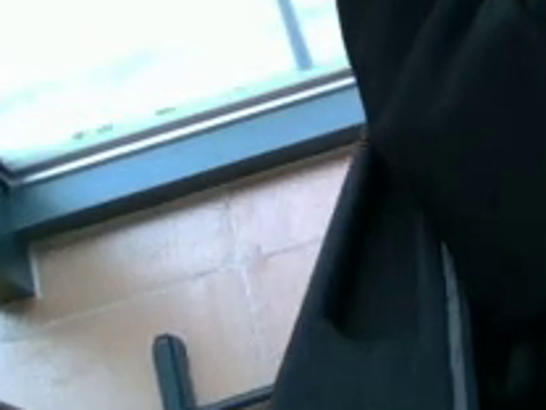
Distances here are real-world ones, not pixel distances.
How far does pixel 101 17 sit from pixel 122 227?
0.342m

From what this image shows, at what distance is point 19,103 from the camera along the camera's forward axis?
1.161 metres

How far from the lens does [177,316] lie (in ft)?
4.029

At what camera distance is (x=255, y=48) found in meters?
1.186

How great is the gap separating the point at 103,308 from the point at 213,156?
25.7 centimetres

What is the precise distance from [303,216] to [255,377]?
0.229 m

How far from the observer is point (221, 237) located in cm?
125.8

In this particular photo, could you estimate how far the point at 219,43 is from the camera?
116.4cm

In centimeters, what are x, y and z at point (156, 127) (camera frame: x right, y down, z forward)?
(-16.1, -11.3, 125.3)

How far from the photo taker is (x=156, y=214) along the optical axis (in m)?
1.287

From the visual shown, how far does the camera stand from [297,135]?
1214 millimetres

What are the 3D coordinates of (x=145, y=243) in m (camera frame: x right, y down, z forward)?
(-0.175, 0.050, 1.276)

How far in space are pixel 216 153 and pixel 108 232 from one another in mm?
198

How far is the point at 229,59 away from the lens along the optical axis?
3.911ft

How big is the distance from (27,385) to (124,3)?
530 mm

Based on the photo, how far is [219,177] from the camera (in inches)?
49.35

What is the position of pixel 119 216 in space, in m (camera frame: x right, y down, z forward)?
(-0.215, 0.012, 1.293)
